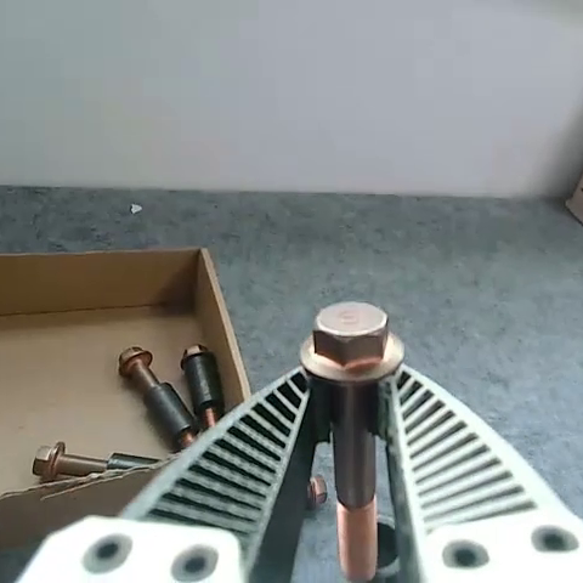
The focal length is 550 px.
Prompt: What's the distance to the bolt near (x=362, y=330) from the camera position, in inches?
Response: 4.5 inches

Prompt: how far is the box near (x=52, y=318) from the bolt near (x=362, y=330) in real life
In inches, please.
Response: 12.0 inches

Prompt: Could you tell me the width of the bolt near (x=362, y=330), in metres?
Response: 0.016 metres

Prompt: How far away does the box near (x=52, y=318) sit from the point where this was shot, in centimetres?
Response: 34.9 centimetres

